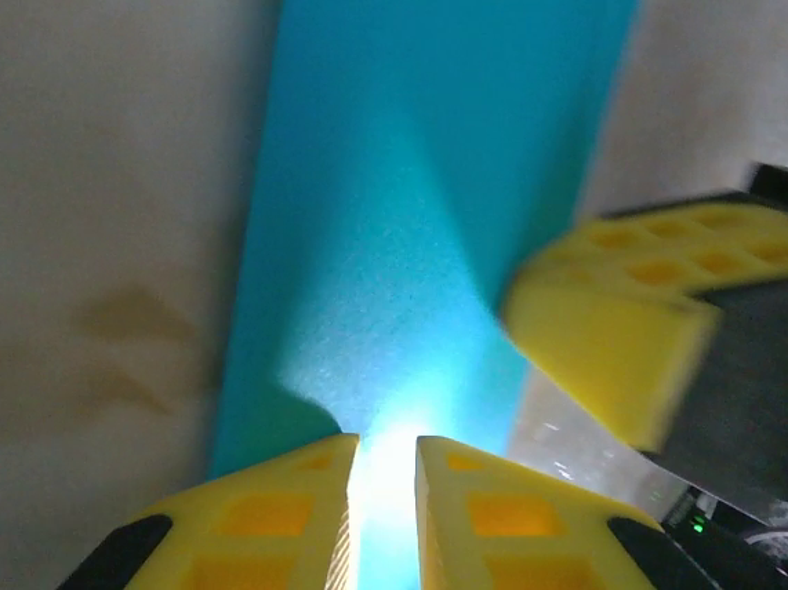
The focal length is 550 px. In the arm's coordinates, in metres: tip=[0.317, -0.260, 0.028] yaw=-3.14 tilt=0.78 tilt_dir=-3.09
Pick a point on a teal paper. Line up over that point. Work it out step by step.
Teal paper: at (446, 55)
Spot straight below the gripper: (346, 429)
Offset right in the picture ≈ 0.021 m
Offset up in the picture ≈ 0.065 m
Picture right, in the arm's axes = (cos(yaw), sin(yaw)) = (cos(-3.14), sin(-3.14)) = (-1.000, -0.002)
Picture up, in the arm's axes = (-sin(yaw), cos(yaw)) = (0.002, -1.000)
Move = offset right · picture right + offset up · picture up = 0.021 · (-1.000, -0.002) + 0.065 · (0.002, -1.000) = (-0.021, -0.065) m
Goal = tip + move = (0.317, -0.260) + (-0.021, -0.065) = (0.296, -0.325) m
Distance to move = √((-0.021)² + (-0.065)²) = 0.068 m
Already lined up (within 0.02 m)? 0.068 ≥ 0.02, so no
